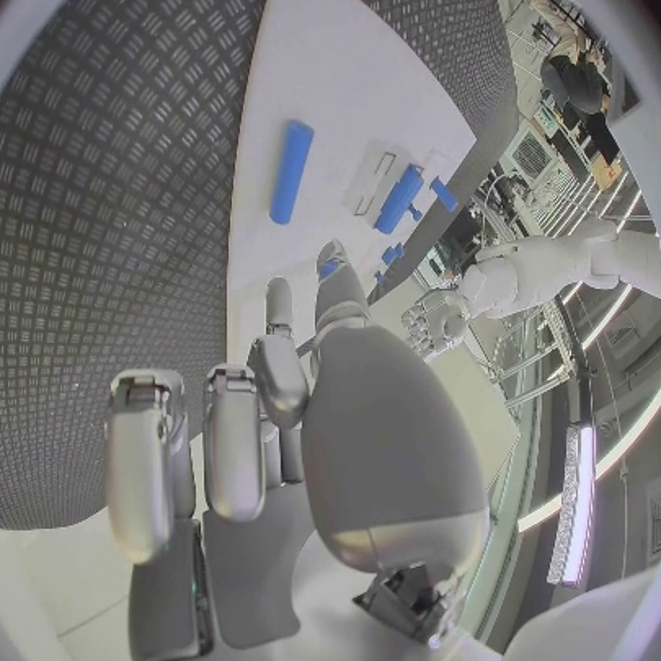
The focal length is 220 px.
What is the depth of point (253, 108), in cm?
7.8
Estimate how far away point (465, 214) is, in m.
1.31
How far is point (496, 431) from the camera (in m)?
1.05
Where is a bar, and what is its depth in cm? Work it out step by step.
Location: (291, 172)
Edges: (281, 224), (300, 123)
Apparent size = √((300 - 281)² + (224 - 123)²) = 103 px
True size ≈ 5.0 cm
Distance from the camera = focal length × true size / apparent size = 220 × 5.0 / 103 = 10.7 cm
